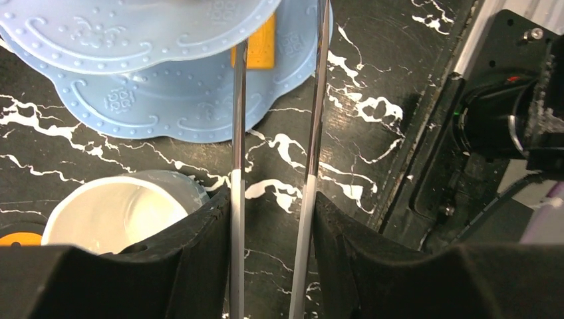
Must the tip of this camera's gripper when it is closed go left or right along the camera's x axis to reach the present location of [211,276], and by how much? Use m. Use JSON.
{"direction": "left", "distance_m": 0.018}

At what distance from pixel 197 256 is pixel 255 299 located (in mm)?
206

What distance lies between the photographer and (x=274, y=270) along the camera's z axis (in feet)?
0.844

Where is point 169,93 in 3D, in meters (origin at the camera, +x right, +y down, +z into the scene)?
(-0.089, -0.058, 0.240)

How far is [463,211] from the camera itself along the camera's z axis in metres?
0.261

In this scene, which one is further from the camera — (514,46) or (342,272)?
(514,46)

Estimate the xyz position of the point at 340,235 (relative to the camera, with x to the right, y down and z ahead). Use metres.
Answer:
(0.019, 0.022, 0.087)

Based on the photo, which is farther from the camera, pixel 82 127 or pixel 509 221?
pixel 509 221

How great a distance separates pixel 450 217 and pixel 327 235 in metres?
0.220

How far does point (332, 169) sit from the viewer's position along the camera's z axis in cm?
25.7

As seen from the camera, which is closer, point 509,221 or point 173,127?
point 173,127

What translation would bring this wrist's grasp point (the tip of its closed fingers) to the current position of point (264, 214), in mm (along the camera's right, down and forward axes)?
(-9, 29, 105)

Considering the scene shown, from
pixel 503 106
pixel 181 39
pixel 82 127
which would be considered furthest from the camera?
pixel 82 127

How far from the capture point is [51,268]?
0.032 meters

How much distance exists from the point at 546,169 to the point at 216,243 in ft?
0.646

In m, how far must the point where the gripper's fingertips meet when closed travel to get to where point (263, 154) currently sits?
0.106

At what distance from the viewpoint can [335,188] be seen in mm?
258

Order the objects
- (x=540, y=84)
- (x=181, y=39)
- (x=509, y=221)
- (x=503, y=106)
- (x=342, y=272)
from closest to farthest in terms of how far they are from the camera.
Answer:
1. (x=342, y=272)
2. (x=181, y=39)
3. (x=540, y=84)
4. (x=503, y=106)
5. (x=509, y=221)

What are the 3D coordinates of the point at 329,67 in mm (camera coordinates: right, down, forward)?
(46, -83, 252)

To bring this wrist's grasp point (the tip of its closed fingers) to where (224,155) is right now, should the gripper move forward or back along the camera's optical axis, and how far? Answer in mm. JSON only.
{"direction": "forward", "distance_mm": 100}

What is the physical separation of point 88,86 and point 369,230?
0.239m

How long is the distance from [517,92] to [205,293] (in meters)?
0.243

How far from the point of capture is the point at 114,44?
134 millimetres

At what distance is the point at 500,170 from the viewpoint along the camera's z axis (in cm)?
26.2

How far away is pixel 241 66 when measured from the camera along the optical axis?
0.497 feet

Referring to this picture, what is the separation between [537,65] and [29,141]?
452 mm

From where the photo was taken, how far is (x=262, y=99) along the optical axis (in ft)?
0.772
